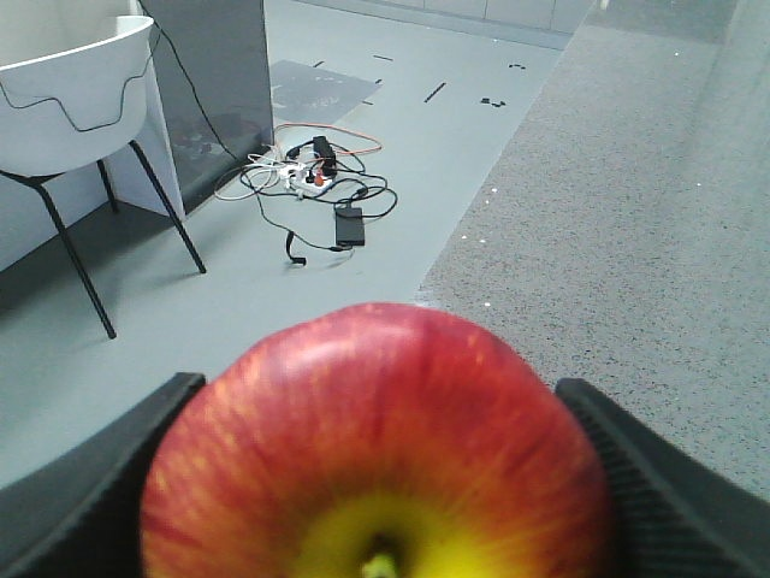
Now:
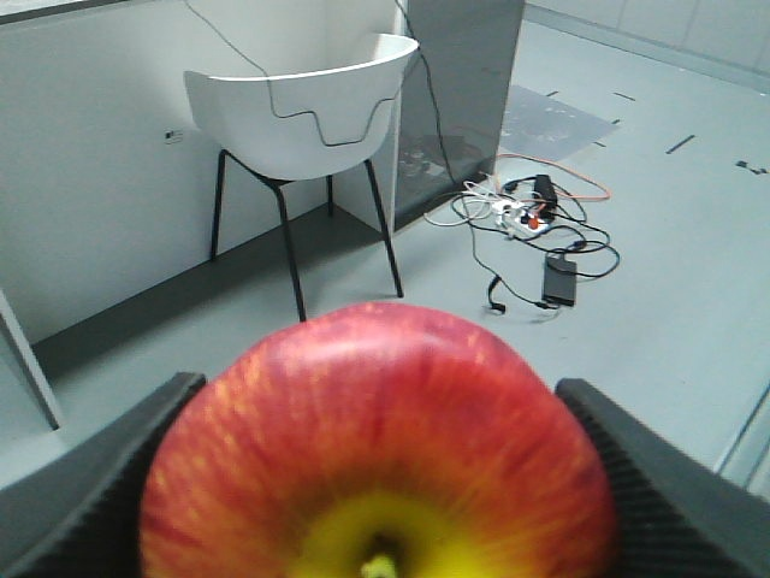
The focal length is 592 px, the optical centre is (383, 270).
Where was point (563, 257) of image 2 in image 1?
[349, 205]
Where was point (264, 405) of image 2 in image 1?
moved
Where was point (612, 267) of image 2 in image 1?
[392, 205]
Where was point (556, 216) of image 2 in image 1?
[338, 171]
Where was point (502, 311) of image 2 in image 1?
[303, 263]
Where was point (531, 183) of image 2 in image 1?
[311, 146]
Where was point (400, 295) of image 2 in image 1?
[202, 271]
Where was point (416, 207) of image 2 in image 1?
[205, 187]
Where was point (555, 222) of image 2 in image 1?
[338, 176]
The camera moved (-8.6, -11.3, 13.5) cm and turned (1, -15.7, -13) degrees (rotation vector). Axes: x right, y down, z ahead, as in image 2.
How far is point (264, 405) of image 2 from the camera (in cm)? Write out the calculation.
In image 1: it moved, so can't triangulate
Depth: about 8.9 cm
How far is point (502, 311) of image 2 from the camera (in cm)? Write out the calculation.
In image 1: (303, 263)
Lens distortion: small
Without the rotation = (303, 263) rotated by (-1, 15.7, 13) degrees = (467, 274)
Parallax in y = 274 - 311 = -37 px
Pixels from centre = 274 - 270 = 4 px
Depth = (focal length * move down - pixels from centre * move ahead) / parallax = (592 * (-11.3) - 4 * 13.5) / (-37) = (-6689.6 - 54) / (-37) = -6743.6 / (-37) = 182.3 cm
